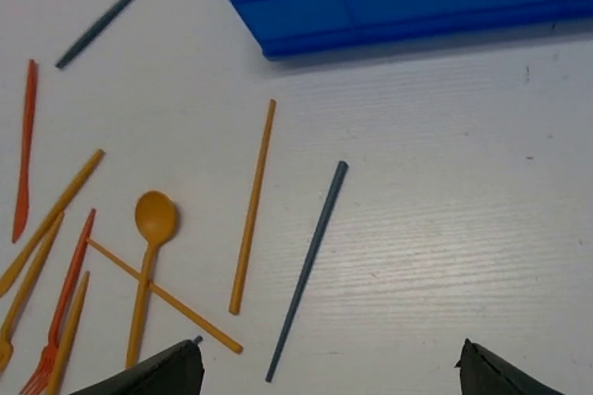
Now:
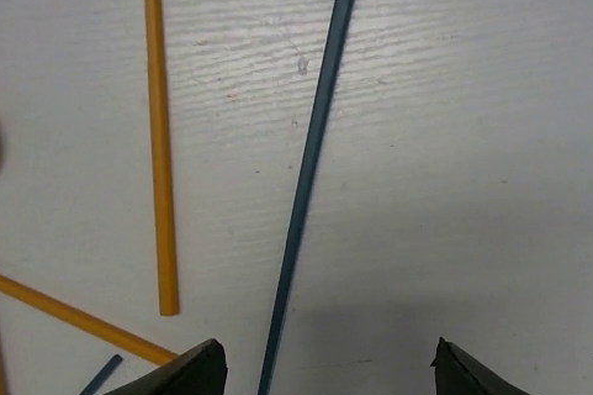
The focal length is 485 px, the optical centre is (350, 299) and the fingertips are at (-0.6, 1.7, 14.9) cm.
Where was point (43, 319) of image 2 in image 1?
[171, 311]
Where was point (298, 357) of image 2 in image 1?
[297, 345]
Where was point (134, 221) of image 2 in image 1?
[229, 263]
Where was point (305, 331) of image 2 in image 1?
[304, 330]
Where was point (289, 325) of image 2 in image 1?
[295, 324]
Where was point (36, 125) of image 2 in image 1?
[198, 217]
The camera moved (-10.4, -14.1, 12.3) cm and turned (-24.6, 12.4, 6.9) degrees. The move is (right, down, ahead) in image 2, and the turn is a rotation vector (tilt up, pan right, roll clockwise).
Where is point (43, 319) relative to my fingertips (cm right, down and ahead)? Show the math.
Same point in image 1: (171, 311)
Lens distortion: small
Without the rotation = (171, 311) rotated by (24.6, -12.4, -6.9) degrees = (6, 114)
Parallax in y = 114 - 319 = -205 px
Pixels from centre = 114 - 299 = -185 px
Depth = (focal length × move down - pixels from centre × move ahead) / parallax = (485 × (-14.1) - (-185) × 12.3) / (-205) = (-6838.5 - (-2275.5)) / (-205) = -4563 / (-205) = 22.3 cm
Right of the camera = (x - centre x) × depth / focal length = (43 - 350) × 22.3 / 485 = -14.1 cm
Down from the camera = (y - centre y) × depth / focal length = (319 - 299) × 22.3 / 485 = 0.9 cm
Offset = (right, down, depth) - fingertips = (-14.1, 0.9, 22.3) - (-0.6, 1.7, 14.9) = (-13.5, -0.8, 7.4) cm
Would closing now pinch that exact spot? no
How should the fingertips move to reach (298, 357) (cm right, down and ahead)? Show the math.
Same point in image 1: (297, 345)
Lens distortion: small
Without the rotation = (297, 345) rotated by (24.6, -12.4, -6.9) degrees = (172, 141)
Parallax in y = 141 - 357 = -216 px
Pixels from centre = 141 - 299 = -158 px
Depth = (focal length × move down - pixels from centre × move ahead) / parallax = (485 × (-14.1) - (-158) × 12.3) / (-216) = (-6838.5 - (-1943.4)) / (-216) = -4895.1 / (-216) = 22.7 cm
Right of the camera = (x - centre x) × depth / focal length = (298 - 350) × 22.7 / 485 = -2.4 cm
Down from the camera = (y - centre y) × depth / focal length = (357 - 299) × 22.7 / 485 = 2.7 cm
Offset = (right, down, depth) - fingertips = (-2.4, 2.7, 22.7) - (-0.6, 1.7, 14.9) = (-1.8, 1.0, 7.8) cm
Would closing now pinch that exact spot? no
